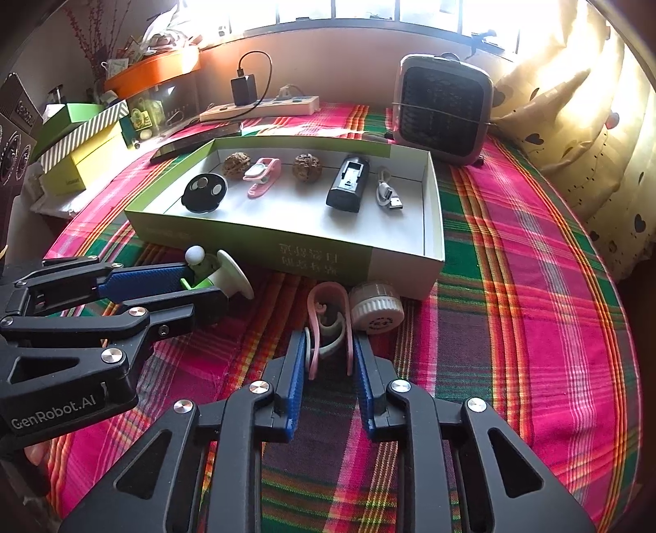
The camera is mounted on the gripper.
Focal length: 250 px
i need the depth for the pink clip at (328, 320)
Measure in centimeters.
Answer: About 12.7 centimeters
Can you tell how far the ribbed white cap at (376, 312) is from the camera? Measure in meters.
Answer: About 0.113 meters
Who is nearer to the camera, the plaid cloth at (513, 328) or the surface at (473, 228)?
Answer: The plaid cloth at (513, 328)
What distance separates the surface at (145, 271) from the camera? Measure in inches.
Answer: About 4.3 inches
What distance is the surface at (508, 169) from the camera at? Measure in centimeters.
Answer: About 28.1 centimeters
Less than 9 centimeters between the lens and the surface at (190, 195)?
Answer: No
